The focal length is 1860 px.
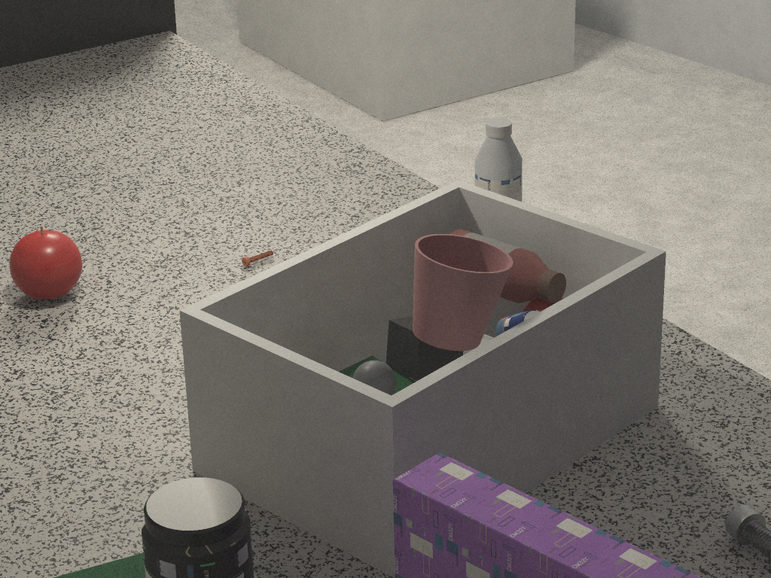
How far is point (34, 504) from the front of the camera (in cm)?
169.8

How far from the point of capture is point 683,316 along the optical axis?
3540 millimetres

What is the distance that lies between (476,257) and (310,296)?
169 millimetres

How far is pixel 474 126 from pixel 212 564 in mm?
3081

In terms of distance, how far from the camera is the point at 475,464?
1620 mm

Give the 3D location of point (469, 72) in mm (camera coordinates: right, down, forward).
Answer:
(205, -530, 4546)

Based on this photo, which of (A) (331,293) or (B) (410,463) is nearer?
(B) (410,463)

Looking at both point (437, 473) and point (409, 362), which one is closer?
point (437, 473)

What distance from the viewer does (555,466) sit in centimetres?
171.9

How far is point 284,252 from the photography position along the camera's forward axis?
2158mm

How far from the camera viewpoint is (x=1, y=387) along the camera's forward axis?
189.2 cm

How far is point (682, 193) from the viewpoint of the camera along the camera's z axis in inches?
159.30

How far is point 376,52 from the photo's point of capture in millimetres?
4394

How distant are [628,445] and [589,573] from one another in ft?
1.597

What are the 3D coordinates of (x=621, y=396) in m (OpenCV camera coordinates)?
(0.225, 0.103, 1.770)

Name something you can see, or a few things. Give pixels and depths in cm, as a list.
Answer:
- ball [376,375]: 167.5 cm
- jar [196,531]: 140.9 cm

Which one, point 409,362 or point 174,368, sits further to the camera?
point 174,368

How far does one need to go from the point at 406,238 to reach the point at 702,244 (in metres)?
2.060
